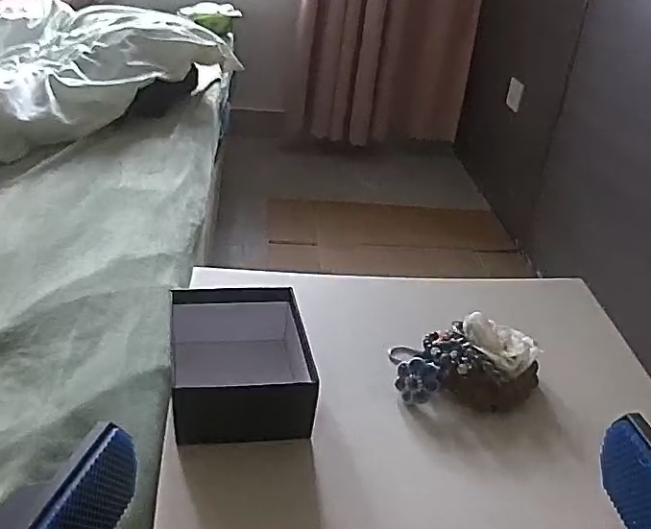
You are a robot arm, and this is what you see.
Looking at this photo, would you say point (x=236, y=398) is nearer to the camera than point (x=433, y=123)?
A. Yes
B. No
A. Yes
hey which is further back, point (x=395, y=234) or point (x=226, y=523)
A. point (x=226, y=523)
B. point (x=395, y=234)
B. point (x=395, y=234)
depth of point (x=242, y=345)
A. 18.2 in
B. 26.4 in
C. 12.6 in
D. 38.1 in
A. 18.2 in
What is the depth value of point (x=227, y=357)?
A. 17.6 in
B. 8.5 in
A. 17.6 in
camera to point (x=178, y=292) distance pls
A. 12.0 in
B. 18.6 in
B. 18.6 in
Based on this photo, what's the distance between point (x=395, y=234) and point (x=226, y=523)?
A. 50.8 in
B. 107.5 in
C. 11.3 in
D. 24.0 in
A. 50.8 in
